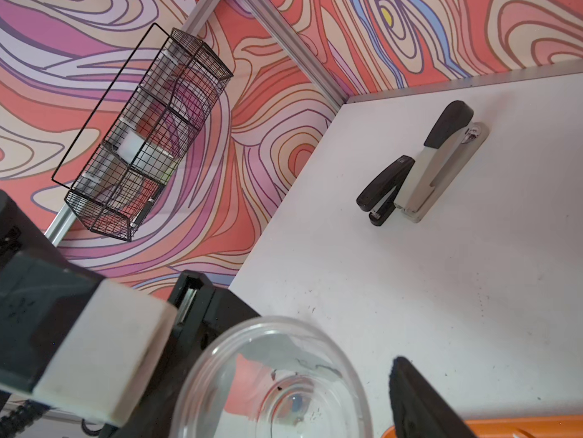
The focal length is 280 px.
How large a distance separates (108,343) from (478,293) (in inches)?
12.83

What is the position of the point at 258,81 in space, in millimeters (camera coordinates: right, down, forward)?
(-82, -320, 696)

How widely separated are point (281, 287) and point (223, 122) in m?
0.400

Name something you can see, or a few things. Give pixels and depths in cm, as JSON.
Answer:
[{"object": "larger grey stapler", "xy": [438, 167], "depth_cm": 37.2}, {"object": "black stapler", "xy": [384, 191], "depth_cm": 41.1}]

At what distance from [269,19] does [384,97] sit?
0.319m

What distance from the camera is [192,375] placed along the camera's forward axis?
0.282 ft

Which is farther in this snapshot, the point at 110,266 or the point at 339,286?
the point at 110,266

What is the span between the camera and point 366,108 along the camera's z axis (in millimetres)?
635

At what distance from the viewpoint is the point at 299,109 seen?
74.8cm

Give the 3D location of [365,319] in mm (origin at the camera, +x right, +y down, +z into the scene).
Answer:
(99, 125, 377)

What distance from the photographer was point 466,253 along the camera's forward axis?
1.045 feet

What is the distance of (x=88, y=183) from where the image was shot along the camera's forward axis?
1.908 feet

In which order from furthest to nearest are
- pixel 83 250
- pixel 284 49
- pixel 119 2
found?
pixel 284 49, pixel 83 250, pixel 119 2

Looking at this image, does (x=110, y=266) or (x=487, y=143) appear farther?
(x=110, y=266)

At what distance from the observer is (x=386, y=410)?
30.4cm

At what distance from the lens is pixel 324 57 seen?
2.276ft

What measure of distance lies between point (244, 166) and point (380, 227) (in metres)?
0.424

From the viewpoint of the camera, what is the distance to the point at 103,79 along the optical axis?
1.869 ft
